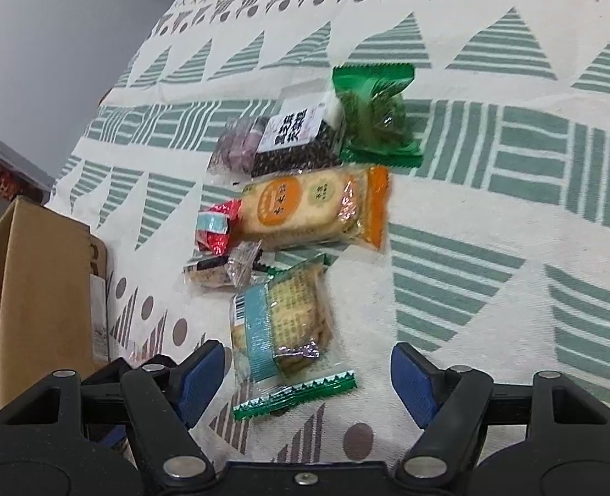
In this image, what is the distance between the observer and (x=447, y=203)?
193 millimetres

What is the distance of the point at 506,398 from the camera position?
0.081 meters

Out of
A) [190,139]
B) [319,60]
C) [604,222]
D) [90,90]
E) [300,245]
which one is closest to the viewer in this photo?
[604,222]

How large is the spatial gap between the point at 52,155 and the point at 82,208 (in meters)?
1.053

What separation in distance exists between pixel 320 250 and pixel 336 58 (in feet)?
0.516

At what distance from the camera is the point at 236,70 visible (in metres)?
0.353

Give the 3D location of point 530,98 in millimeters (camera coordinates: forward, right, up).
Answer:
(190, 124, 82)

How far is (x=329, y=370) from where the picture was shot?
0.595ft

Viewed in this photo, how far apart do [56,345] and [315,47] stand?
0.955ft

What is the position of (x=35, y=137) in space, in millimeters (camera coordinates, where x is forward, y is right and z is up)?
(1129, -904, 371)

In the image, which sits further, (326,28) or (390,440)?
(326,28)

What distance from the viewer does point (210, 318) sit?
237 mm

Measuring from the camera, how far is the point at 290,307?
19.3cm

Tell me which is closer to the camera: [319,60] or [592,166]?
[592,166]

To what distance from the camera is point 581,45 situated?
0.186 m

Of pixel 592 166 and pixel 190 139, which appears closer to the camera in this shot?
pixel 592 166

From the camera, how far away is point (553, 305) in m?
0.149

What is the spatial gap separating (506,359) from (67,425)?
15.4 cm

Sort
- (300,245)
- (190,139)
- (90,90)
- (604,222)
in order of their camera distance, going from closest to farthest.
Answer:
1. (604,222)
2. (300,245)
3. (190,139)
4. (90,90)

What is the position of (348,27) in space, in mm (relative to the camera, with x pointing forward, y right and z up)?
(298, 35, 179)

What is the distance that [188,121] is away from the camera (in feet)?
1.166

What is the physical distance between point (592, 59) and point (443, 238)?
15.0 centimetres

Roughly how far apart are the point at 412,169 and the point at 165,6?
160.0 centimetres
